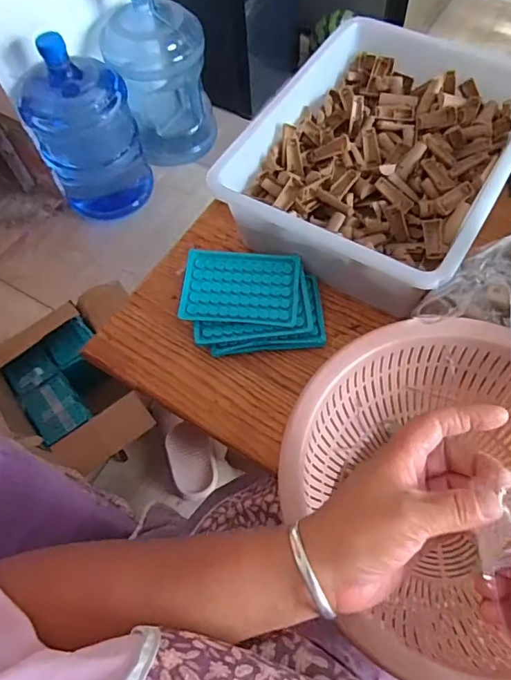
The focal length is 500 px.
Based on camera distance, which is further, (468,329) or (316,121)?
(316,121)

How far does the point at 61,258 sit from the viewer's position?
1.330m

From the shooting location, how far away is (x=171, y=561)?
29.8 centimetres

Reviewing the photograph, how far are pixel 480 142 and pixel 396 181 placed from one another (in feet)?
0.413

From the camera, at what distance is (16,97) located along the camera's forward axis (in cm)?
110.8

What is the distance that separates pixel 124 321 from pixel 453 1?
1.770 metres

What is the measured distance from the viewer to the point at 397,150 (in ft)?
2.018

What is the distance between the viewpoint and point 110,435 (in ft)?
2.967

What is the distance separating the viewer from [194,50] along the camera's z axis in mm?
1204

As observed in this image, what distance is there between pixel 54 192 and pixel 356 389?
1.212 metres

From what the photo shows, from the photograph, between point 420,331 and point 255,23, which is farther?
point 255,23

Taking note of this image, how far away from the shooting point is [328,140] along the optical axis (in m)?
0.624

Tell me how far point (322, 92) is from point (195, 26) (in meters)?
0.700

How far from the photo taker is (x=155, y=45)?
4.000 feet

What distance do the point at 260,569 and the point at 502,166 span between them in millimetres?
486

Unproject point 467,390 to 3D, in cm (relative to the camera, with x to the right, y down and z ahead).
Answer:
(21.1, 5.1, 48.5)

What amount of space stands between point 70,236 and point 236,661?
1273 mm

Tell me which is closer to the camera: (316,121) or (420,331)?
(420,331)

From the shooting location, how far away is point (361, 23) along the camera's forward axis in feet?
2.169

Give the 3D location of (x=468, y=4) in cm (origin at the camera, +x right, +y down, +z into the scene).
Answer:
(71.7, -112.8, 165.9)

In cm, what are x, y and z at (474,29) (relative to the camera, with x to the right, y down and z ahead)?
(71.8, -101.5, 161.2)

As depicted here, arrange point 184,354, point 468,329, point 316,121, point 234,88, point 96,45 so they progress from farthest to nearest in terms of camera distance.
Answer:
point 234,88
point 96,45
point 316,121
point 184,354
point 468,329

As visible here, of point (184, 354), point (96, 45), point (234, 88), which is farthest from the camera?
point (234, 88)
